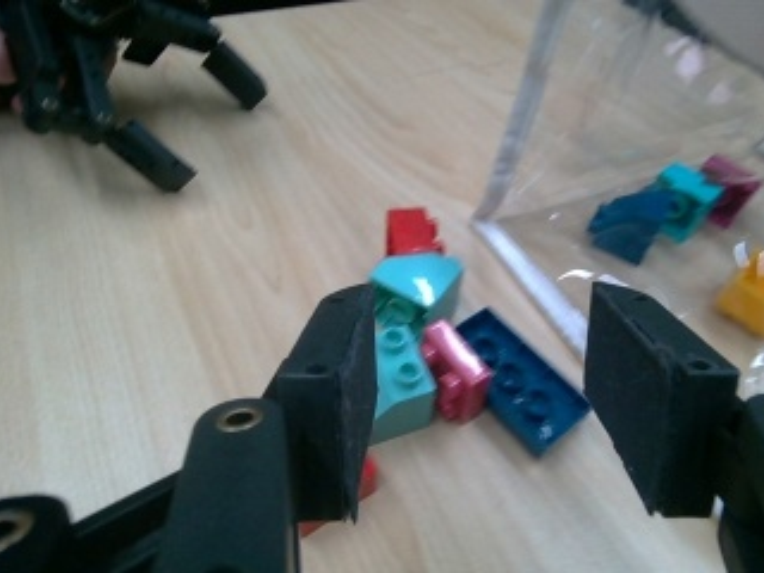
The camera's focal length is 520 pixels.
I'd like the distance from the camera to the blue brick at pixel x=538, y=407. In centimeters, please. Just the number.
21.1
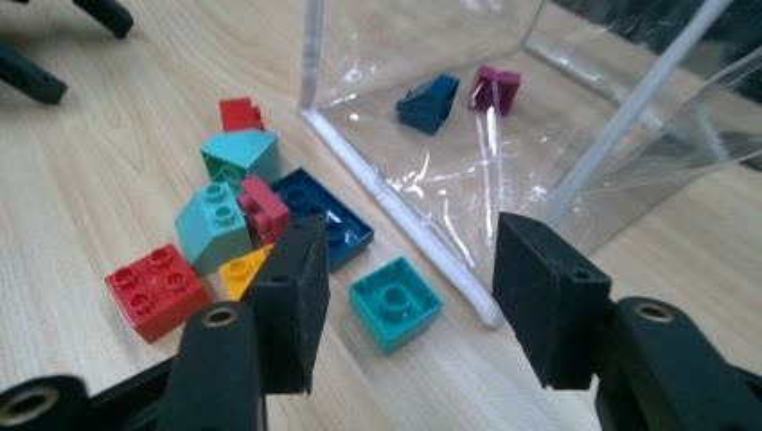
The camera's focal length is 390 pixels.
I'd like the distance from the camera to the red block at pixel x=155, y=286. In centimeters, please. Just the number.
17.5
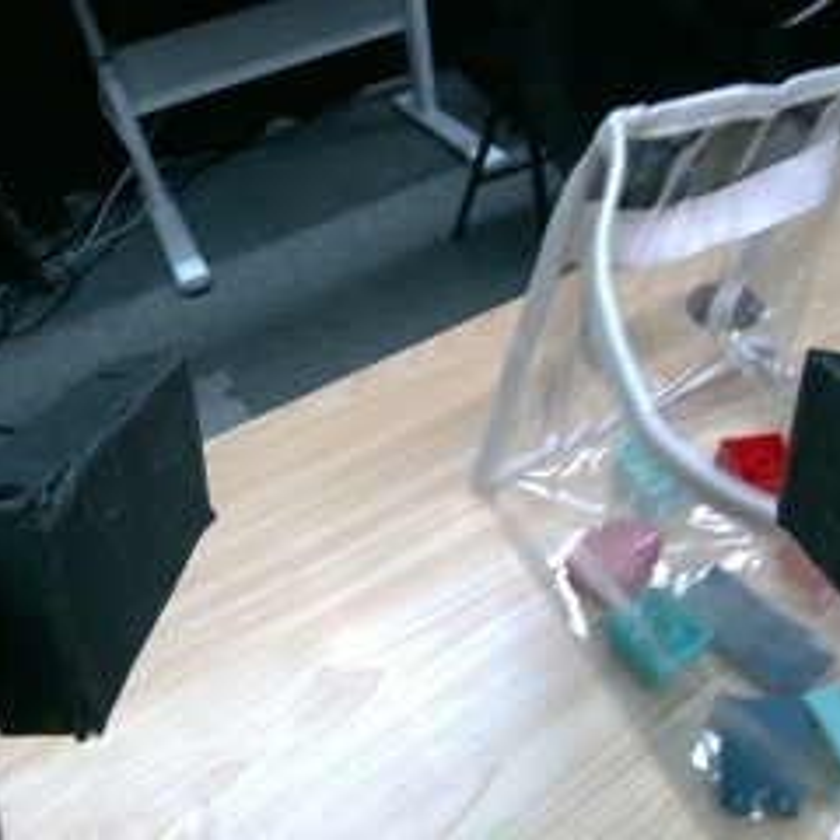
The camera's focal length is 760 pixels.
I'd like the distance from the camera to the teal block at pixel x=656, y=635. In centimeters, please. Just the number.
31.6
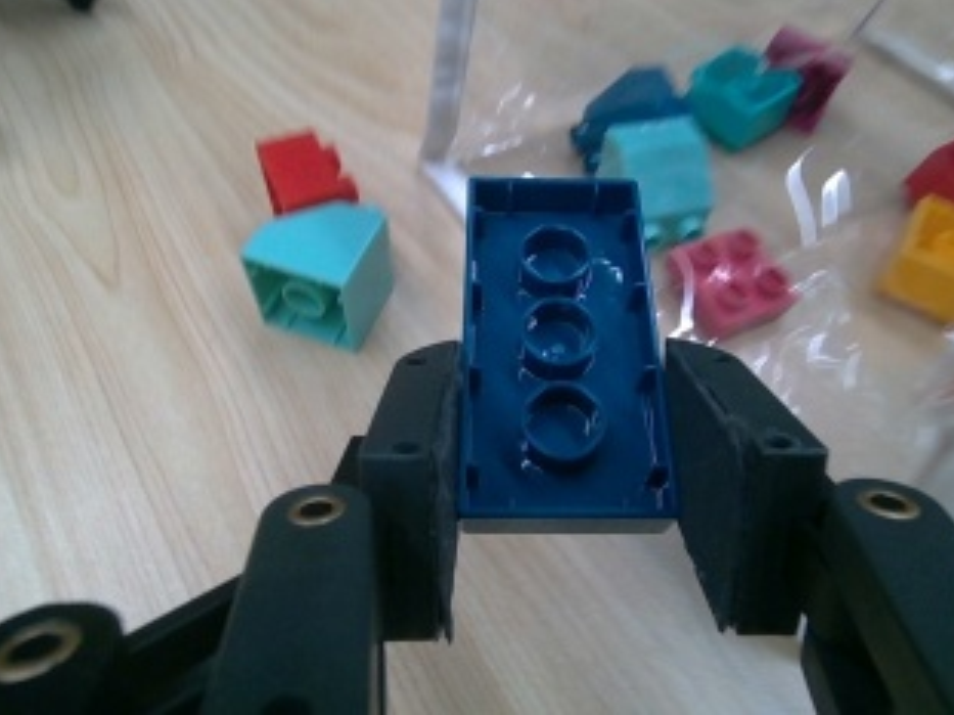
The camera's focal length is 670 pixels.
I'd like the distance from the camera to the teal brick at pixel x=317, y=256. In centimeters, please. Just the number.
18.2
